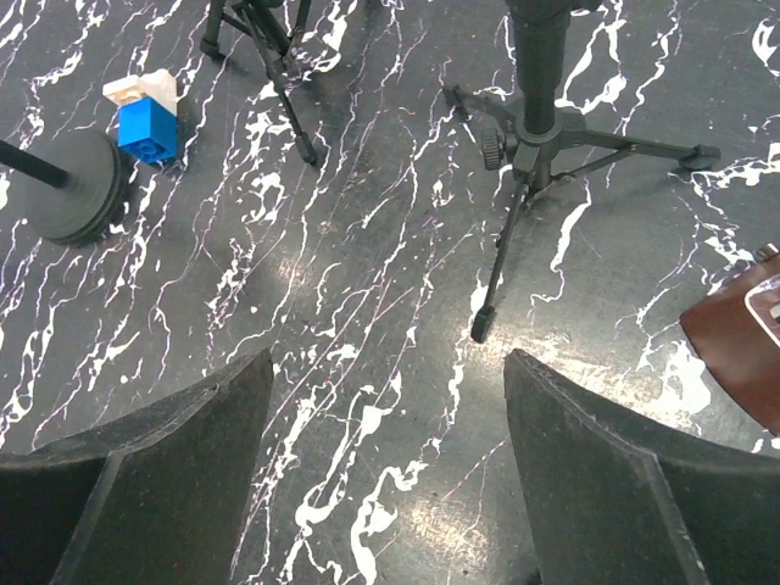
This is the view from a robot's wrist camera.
Moving straight along its axis, the tool tip reaches the level of the stand @ column 74, row 194 after 25.3 centimetres.
To be in line with the stand @ column 74, row 194, the fingertips should slide 27.4 centimetres left.
Taken left-right from the claw, the tripod @ column 538, row 131 is located 7.3 centimetres right.
To reach the small blue block, the hand has to go left.
Along the gripper's pointing direction, the tripod @ column 538, row 131 lies ahead of the fingertips by 12.9 centimetres.
Depth-wise, along the approach, the small blue block lies in front of the fingers by 27.5 centimetres.
